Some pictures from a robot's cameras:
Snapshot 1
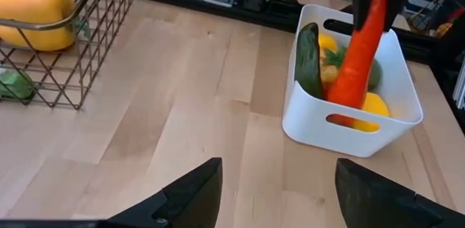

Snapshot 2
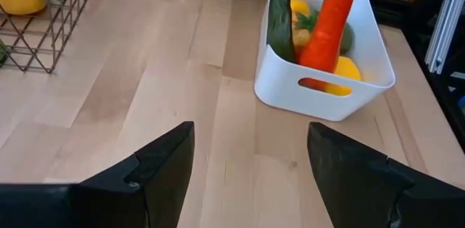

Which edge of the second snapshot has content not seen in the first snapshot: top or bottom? bottom
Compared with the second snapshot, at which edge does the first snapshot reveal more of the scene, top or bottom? top
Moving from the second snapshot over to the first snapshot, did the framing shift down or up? up
